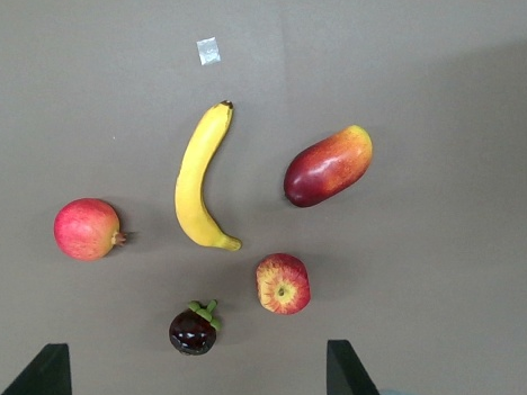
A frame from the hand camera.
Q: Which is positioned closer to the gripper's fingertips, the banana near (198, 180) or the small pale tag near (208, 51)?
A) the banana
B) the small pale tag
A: A) the banana
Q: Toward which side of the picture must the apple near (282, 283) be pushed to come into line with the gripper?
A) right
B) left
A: B) left
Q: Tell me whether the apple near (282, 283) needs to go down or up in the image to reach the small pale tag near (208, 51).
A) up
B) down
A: A) up
